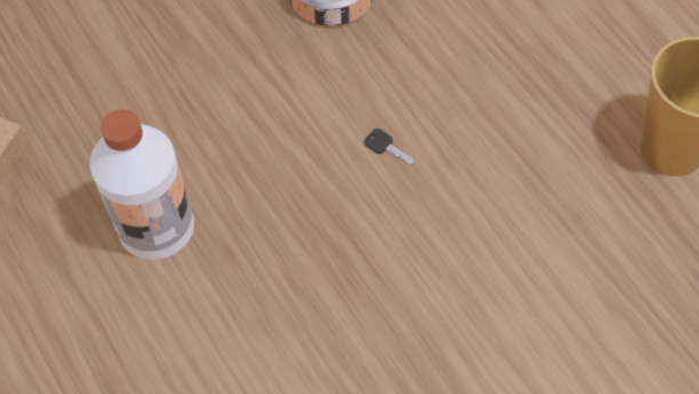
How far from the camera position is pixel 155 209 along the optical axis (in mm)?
920

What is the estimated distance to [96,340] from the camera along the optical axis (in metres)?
0.949

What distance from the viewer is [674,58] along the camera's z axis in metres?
0.968

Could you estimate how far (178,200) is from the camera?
940mm

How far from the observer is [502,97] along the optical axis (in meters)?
1.065

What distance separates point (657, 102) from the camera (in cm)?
93.9

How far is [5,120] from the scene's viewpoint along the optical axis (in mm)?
1030

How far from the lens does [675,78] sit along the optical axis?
99.2cm
